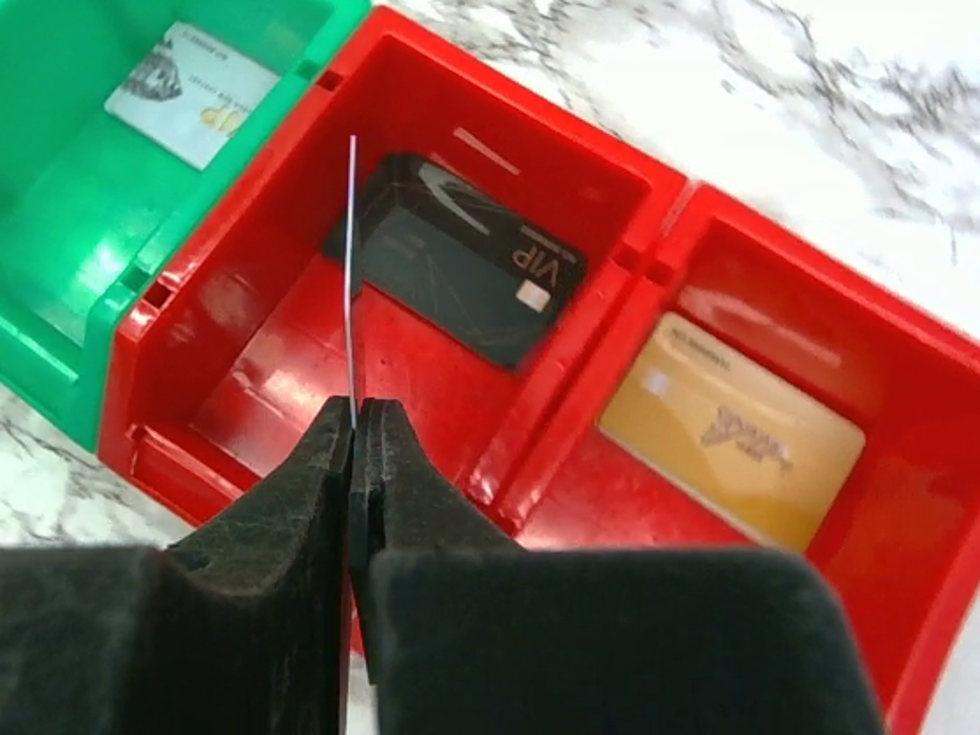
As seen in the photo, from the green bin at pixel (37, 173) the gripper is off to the right.
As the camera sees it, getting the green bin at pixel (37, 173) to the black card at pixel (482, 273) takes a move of 18.6 cm to the right, 4.4 cm down and 2.1 cm back.
